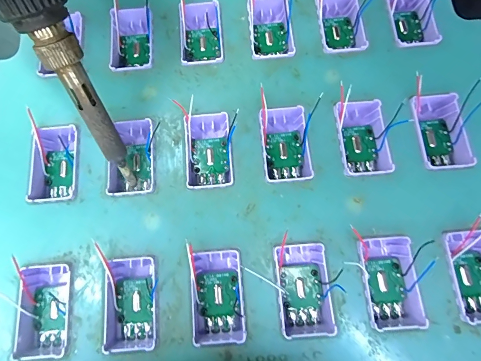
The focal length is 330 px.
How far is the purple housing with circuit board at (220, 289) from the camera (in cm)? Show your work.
Edge pixels: (215, 250), (220, 344)
Actual size ≈ 3.6 cm
Size in pixels = √((220 - 215)² + (344 - 250)²) = 94 px
Distance = focal length · actual size / size in pixels = 330 · 3.6 / 94 = 12.6 cm
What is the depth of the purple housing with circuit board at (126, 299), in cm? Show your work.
Edge pixels: (130, 258), (129, 352)
Actual size ≈ 3.6 cm
Size in pixels = √((130 - 129)² + (352 - 258)²) = 94 px
Distance = focal length · actual size / size in pixels = 330 · 3.6 / 94 = 12.6 cm
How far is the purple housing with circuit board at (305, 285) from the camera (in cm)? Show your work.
Edge pixels: (298, 243), (310, 336)
Actual size ≈ 3.5 cm
Size in pixels = √((310 - 298)² + (336 - 243)²) = 94 px
Distance = focal length · actual size / size in pixels = 330 · 3.5 / 94 = 12.3 cm
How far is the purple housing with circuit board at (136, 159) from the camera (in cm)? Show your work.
Edge pixels: (130, 120), (130, 194)
Actual size ≈ 3.1 cm
Size in pixels = 194 - 120 = 74 px
Distance = focal length · actual size / size in pixels = 330 · 3.1 / 74 = 13.8 cm
